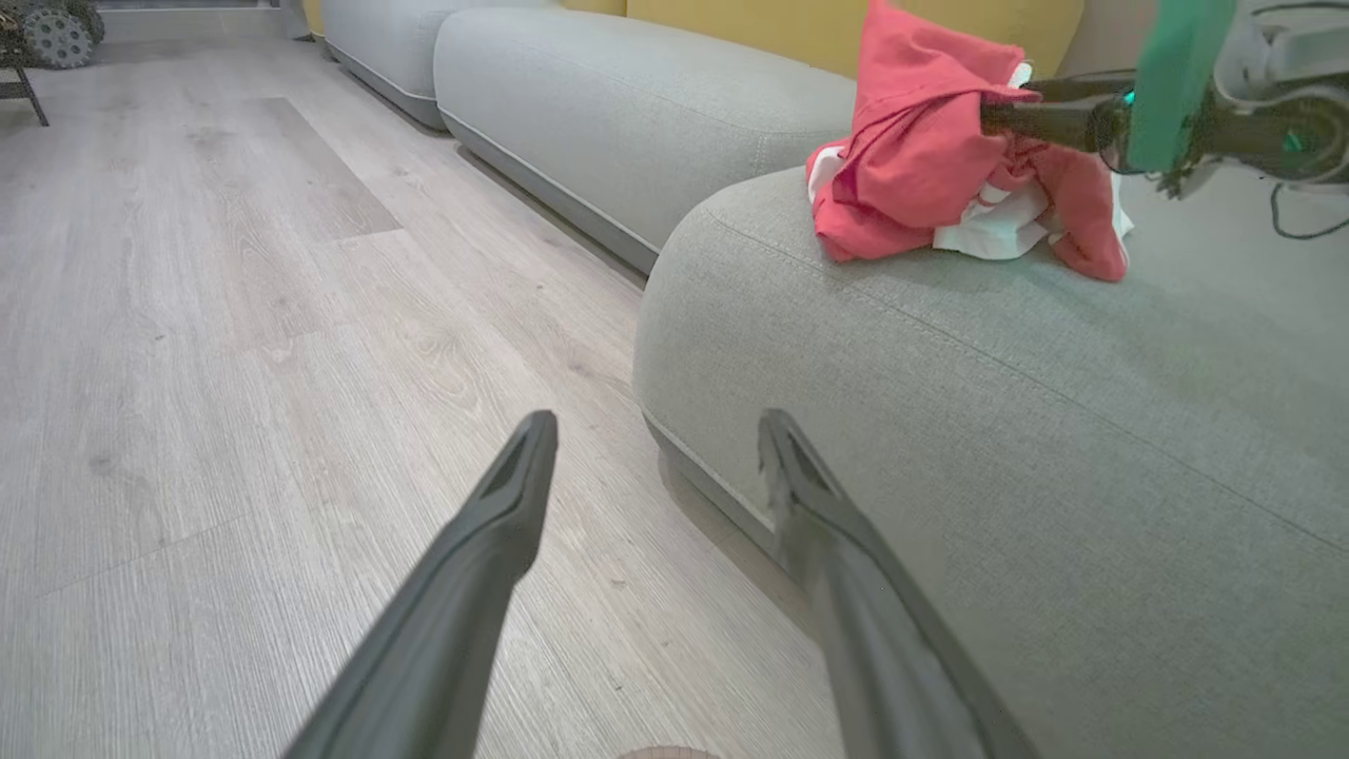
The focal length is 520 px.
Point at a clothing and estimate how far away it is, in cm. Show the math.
Position in the image: (924, 182)
Endpoints: (965, 252), (981, 39)
Size in the image = √((981 - 965)² + (252 - 39)²) = 214 px
Actual size ≈ 13.8 cm
Depth = focal length × actual size / size in the image = 520 × 13.8 / 214 = 33.5 cm
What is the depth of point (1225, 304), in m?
0.347
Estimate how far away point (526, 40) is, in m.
1.081
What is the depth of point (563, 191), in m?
1.055
